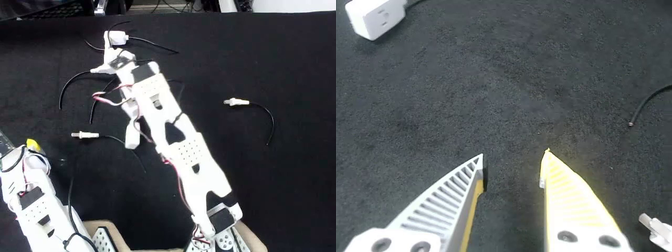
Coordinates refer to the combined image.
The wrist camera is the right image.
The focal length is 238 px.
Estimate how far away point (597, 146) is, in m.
0.183
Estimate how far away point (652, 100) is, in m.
0.206
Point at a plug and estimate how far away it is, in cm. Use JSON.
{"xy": [656, 228], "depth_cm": 14.6}
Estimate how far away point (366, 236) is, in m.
0.071
